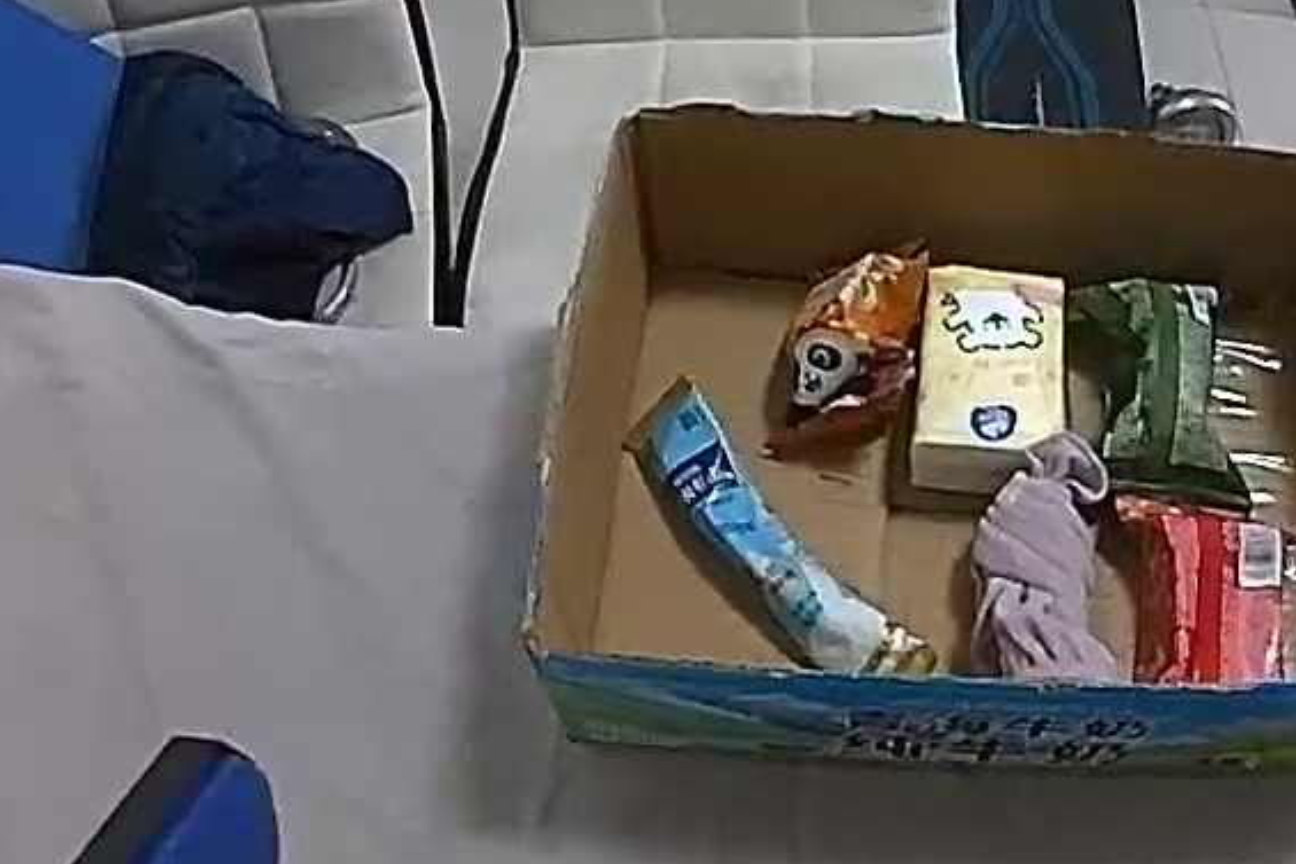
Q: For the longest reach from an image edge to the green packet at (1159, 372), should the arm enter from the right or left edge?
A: Left
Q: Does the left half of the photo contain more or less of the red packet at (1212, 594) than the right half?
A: Less
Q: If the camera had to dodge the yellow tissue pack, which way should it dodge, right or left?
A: Left
